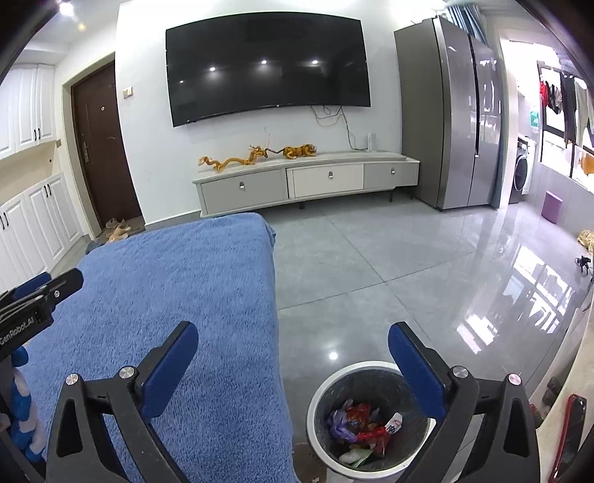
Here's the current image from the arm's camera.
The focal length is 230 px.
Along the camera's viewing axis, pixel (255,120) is 149.2 centimetres out.
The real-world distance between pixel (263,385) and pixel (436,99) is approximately 205.9 centimetres.
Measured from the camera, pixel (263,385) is 21.0 centimetres away.
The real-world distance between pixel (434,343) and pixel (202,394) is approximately 82.0 centimetres.
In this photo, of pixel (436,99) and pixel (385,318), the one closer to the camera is pixel (385,318).
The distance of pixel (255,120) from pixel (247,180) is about 51.6 centimetres.
